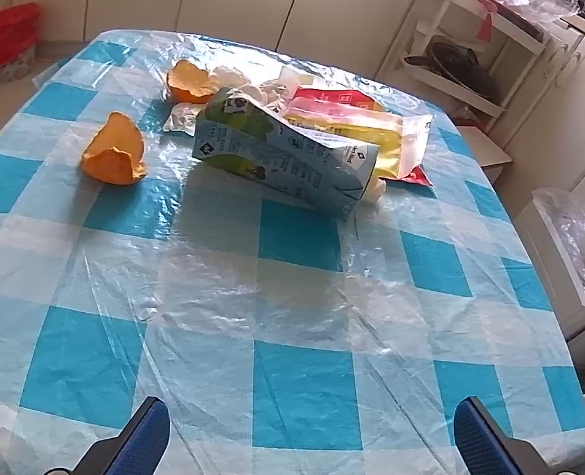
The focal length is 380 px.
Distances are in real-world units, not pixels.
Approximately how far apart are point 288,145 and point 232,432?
17.5 centimetres

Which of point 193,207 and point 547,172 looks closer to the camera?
point 193,207

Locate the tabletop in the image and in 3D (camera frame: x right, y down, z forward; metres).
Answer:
[214, 303], at (-0.042, 0.035, 0.198)

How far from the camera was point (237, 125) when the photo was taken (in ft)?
0.819

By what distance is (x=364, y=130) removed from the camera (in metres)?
0.309

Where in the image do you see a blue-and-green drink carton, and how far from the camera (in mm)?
(282, 160), 257 mm

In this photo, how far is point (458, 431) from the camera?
0.321ft

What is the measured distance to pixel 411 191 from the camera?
33.7 centimetres

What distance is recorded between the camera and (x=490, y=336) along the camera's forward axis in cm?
24.1

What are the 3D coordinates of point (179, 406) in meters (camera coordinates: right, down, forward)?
(-0.052, 0.075, 0.153)

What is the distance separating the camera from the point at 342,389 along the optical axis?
18.3 cm

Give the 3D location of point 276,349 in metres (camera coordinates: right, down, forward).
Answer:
(-0.008, 0.057, 0.189)

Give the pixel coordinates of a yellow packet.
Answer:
[355,128]

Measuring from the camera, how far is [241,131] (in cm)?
25.2

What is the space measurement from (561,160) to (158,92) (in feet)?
3.175

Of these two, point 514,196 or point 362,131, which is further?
point 514,196

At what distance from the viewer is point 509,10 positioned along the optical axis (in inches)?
32.51

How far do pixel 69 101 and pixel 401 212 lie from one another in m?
0.311

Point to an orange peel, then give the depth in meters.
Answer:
(113, 153), 0.209 meters

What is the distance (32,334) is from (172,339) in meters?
0.075

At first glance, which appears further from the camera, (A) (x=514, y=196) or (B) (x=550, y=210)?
(A) (x=514, y=196)
